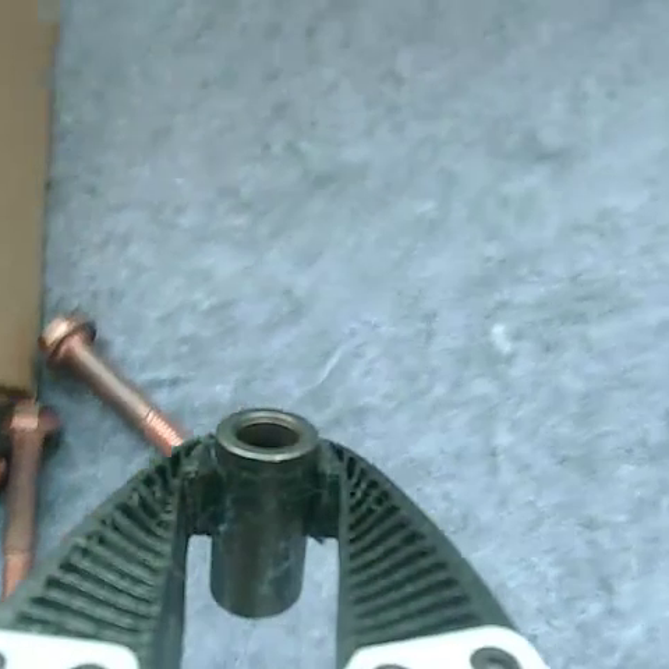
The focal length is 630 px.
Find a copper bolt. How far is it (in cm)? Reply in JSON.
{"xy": [34, 424], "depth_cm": 19.9}
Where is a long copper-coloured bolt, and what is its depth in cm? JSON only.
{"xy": [67, 337], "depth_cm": 20.4}
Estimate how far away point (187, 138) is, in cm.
22.7
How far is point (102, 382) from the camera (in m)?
0.20
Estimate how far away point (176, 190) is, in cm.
22.4
